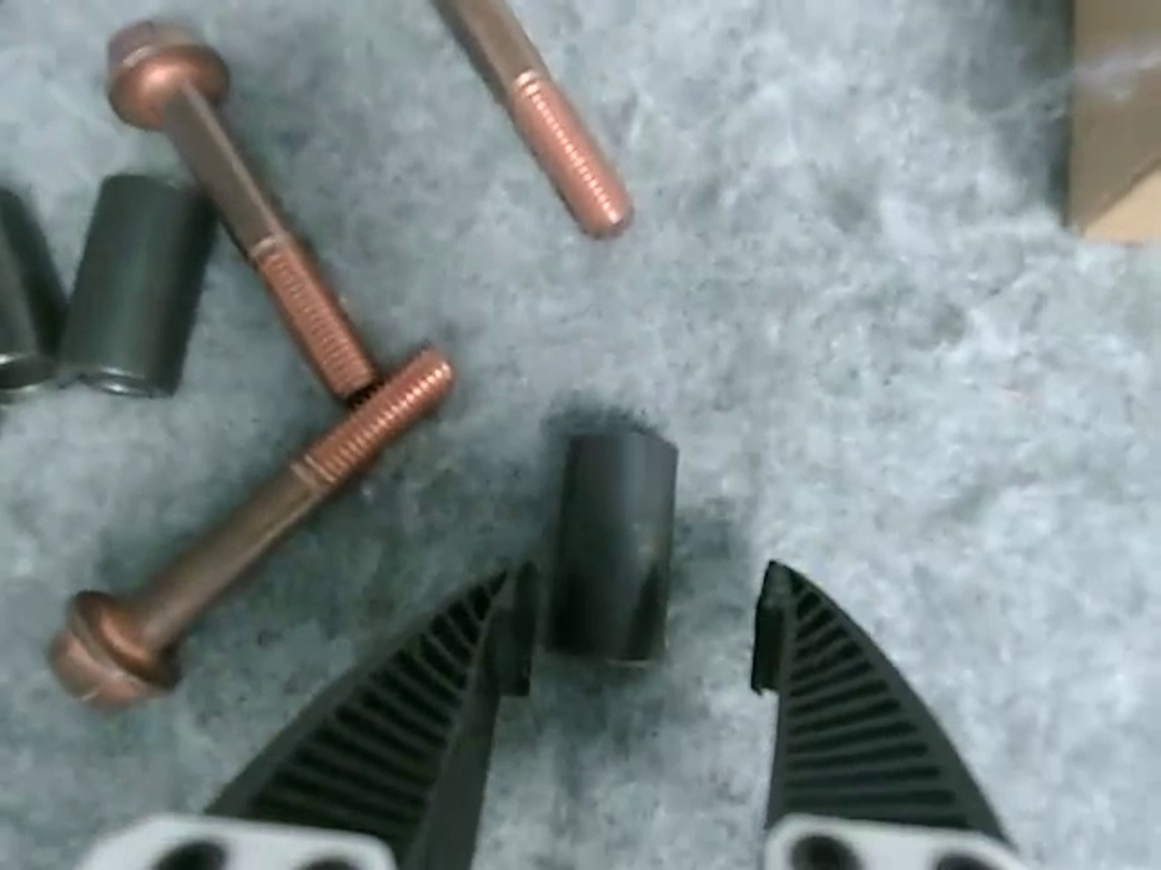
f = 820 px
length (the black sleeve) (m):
0.04
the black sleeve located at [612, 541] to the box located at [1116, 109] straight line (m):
0.10
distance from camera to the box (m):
0.13
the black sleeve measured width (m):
0.02
